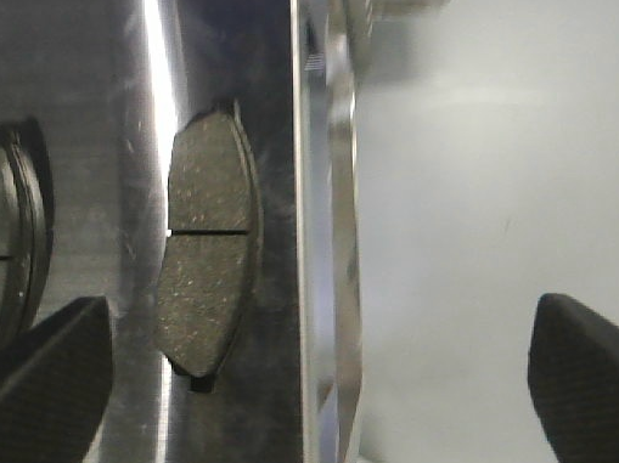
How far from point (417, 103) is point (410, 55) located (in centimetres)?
9.0

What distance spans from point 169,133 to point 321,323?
0.336 ft

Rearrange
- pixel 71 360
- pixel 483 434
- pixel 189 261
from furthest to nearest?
pixel 483 434, pixel 189 261, pixel 71 360

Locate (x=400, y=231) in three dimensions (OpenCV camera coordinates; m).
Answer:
(0.156, 0.000, 1.035)

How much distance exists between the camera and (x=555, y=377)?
0.113 m

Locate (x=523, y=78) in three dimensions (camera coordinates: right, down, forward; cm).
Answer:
(37.5, -26.8, 105.0)

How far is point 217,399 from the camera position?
0.789 ft

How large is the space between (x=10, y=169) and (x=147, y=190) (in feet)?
0.187

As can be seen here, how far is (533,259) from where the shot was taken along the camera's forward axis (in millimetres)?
1006

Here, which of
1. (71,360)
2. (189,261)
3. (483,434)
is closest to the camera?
(71,360)

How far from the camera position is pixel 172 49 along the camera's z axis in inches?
10.26

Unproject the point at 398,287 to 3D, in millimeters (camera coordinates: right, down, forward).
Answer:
(150, 94, 1030)

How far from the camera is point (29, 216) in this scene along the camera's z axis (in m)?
0.255

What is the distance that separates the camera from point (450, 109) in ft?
3.404

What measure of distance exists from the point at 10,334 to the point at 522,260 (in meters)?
0.892

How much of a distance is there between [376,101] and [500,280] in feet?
1.205

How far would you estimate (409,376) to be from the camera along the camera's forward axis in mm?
1018

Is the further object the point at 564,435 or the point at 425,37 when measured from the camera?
the point at 425,37

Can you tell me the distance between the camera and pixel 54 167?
0.854 ft

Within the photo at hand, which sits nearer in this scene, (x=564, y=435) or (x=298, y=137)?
(x=564, y=435)

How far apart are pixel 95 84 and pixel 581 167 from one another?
92.5 cm

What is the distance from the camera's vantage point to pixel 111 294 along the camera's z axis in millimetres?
250

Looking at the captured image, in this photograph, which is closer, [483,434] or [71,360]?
[71,360]
